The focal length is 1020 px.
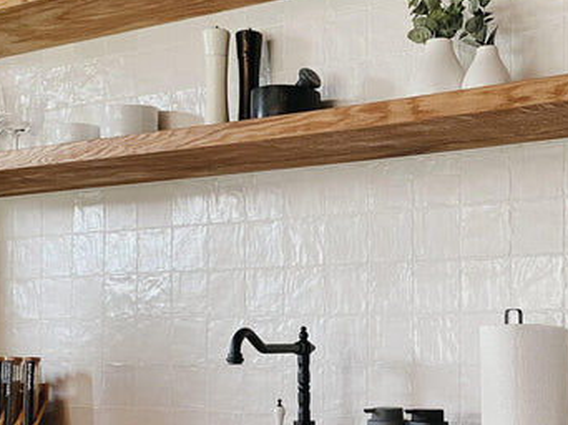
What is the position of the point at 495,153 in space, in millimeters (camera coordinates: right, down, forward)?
(434, -121, 2089)

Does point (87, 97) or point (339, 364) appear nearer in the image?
point (339, 364)

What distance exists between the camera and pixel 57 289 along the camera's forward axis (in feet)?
9.11

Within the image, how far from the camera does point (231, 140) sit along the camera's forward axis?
6.93 ft

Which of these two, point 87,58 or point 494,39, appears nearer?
point 494,39

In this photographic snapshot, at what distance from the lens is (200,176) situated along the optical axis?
252 cm

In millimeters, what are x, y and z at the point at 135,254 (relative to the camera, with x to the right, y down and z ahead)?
(-373, 110, 2639)

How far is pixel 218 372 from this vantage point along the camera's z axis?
8.02ft

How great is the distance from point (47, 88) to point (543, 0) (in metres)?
1.40

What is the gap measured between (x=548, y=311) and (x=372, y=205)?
47 cm

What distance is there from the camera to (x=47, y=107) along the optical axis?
2.85 metres

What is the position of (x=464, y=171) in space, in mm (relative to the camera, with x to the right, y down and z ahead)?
(376, -85, 2128)

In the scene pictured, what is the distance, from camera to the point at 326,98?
7.64 ft

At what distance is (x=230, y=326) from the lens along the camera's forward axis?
2442 mm

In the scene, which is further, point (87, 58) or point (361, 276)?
point (87, 58)

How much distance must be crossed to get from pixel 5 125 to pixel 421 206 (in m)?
1.19

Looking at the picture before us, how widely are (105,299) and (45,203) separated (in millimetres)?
339

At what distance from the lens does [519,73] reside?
2.08 metres

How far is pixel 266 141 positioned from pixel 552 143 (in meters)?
0.57

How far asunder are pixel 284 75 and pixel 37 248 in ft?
2.92

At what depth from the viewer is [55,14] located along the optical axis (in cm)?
259
